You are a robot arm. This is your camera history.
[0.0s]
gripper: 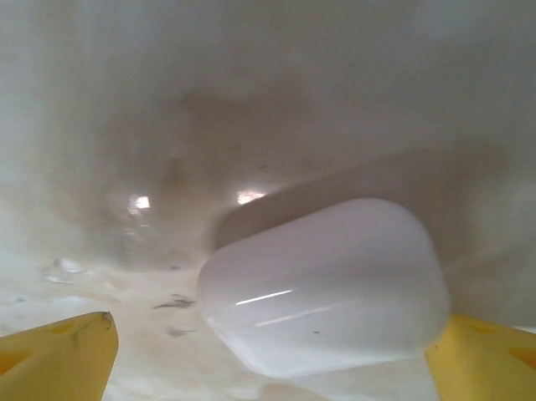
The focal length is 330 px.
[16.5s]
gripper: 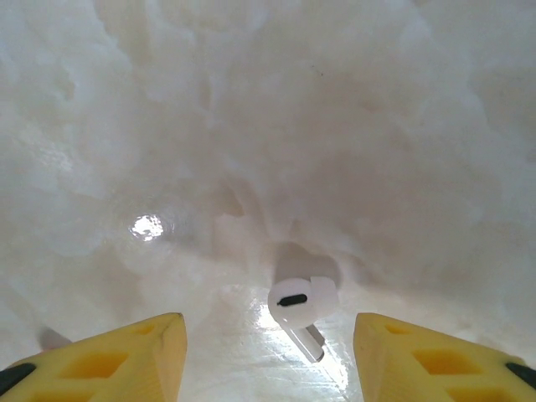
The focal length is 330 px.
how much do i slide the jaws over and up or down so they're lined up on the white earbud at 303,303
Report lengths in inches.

0.4 to the right, 0.0 up

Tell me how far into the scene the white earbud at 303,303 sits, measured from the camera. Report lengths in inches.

4.0

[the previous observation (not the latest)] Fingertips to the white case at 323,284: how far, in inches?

1.0

